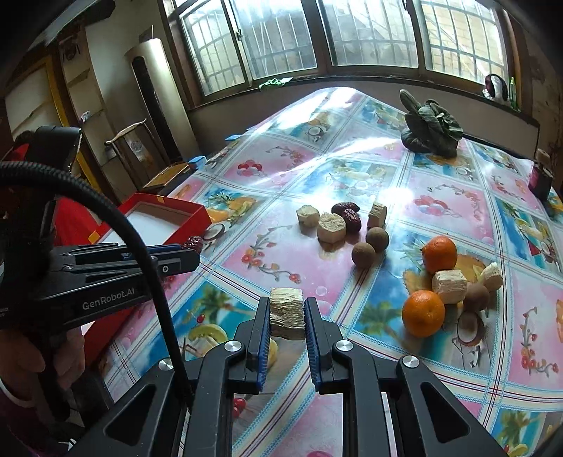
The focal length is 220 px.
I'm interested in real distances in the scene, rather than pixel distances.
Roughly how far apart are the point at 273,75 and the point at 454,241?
5.540 feet

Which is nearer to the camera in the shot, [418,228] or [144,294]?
[144,294]

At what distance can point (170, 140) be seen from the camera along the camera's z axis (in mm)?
1522

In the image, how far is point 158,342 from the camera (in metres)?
0.171

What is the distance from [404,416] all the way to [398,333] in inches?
4.05

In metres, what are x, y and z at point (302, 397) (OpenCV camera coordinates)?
(0.013, 0.099, 0.122)

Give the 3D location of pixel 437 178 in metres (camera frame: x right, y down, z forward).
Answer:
(0.236, -0.110, 0.257)

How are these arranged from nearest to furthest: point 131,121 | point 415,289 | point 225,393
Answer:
point 225,393
point 415,289
point 131,121

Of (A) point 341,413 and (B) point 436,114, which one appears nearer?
(A) point 341,413

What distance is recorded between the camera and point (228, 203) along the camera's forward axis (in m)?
0.316

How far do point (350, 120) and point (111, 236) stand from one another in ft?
1.823

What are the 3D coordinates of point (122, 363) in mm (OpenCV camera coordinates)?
(-168, 118, 157)

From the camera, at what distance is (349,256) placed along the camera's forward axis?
19.8 cm

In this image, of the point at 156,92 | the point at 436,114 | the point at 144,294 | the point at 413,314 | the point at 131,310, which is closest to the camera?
the point at 144,294

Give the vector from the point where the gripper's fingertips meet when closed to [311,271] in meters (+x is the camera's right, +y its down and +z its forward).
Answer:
(0.024, -0.017, 0.067)

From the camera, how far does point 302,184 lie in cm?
30.8

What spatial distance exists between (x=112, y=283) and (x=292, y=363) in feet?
0.414

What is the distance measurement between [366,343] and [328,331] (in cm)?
7.3

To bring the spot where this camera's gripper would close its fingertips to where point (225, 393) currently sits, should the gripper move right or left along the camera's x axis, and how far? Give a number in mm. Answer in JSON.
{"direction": "left", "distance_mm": 20}

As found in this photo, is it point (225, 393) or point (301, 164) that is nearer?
point (225, 393)

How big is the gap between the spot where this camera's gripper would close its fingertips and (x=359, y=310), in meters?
0.067

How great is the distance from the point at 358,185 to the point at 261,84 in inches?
62.09

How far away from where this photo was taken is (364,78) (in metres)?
0.871

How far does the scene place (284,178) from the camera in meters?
0.335

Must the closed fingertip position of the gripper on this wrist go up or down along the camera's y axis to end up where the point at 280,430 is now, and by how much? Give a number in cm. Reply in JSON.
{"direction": "down", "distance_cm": 8.2}

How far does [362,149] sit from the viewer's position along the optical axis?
0.357 m

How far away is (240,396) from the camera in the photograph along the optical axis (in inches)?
5.08
